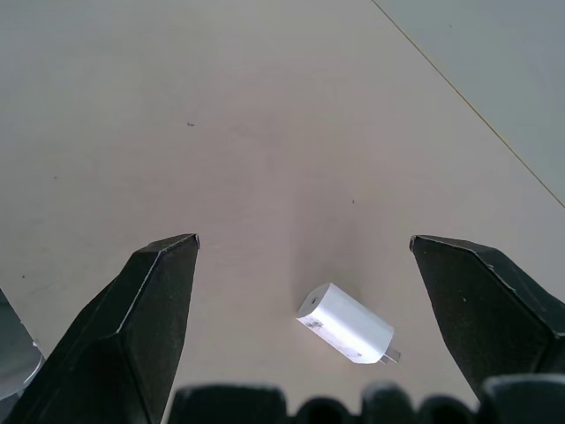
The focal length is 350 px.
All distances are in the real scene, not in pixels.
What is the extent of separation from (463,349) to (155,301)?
0.068 m

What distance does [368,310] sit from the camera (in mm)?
209

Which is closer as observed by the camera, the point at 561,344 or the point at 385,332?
the point at 561,344

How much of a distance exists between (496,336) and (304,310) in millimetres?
158

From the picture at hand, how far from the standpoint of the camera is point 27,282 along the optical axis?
0.641 feet

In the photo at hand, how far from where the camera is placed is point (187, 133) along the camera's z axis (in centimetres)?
25.9

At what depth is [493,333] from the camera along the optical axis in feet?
0.221

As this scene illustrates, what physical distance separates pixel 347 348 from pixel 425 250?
13.9 cm

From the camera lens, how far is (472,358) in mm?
74

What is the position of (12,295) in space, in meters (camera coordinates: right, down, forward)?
(-0.147, 0.046, 0.191)

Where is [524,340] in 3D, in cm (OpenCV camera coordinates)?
(4.4, 2.3, 6.1)

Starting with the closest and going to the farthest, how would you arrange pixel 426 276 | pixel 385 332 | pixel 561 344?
pixel 561 344 → pixel 426 276 → pixel 385 332

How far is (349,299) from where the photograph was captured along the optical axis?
0.676 feet

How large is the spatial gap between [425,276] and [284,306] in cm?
14.0

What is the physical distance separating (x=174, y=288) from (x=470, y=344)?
2.64 inches

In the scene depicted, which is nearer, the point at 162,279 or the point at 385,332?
the point at 162,279

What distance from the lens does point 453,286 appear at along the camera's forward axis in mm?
81

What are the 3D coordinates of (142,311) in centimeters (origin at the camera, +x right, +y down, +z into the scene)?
(-2.5, 1.8, 6.4)

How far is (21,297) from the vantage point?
0.192 metres

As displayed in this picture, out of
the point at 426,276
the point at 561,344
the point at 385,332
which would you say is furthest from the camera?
the point at 385,332

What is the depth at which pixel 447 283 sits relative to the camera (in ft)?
0.275
